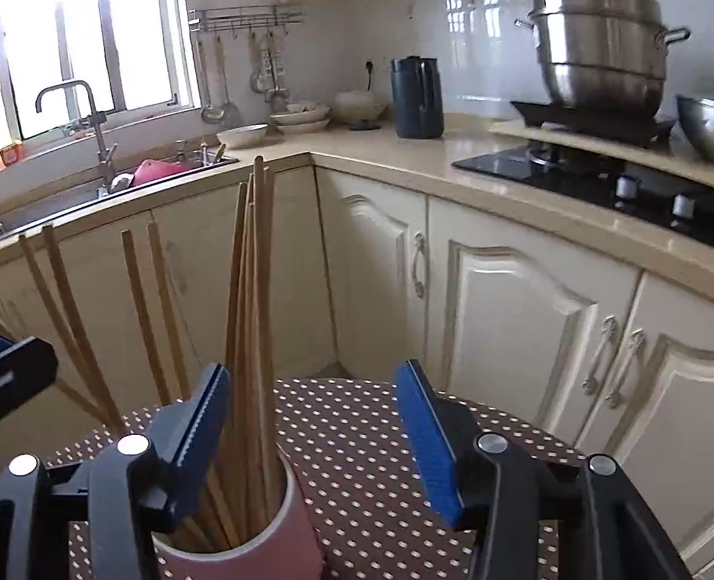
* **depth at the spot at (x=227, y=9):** 115.0 cm.
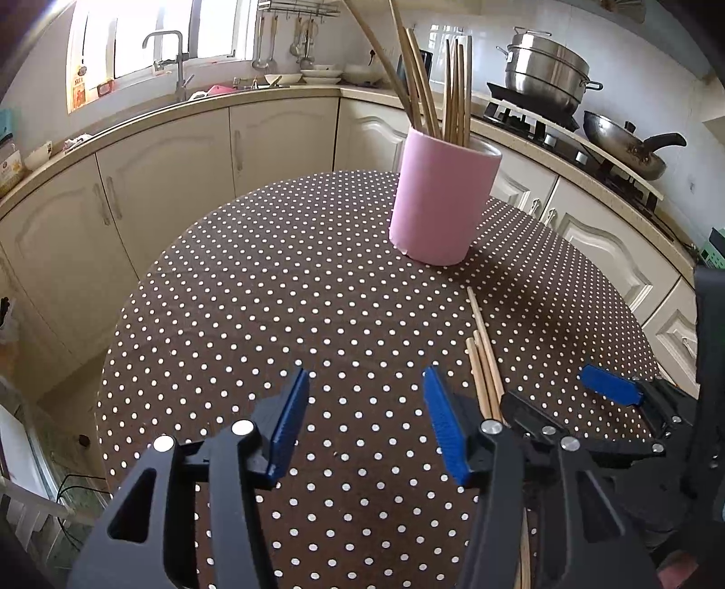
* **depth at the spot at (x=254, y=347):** 16.9 cm.
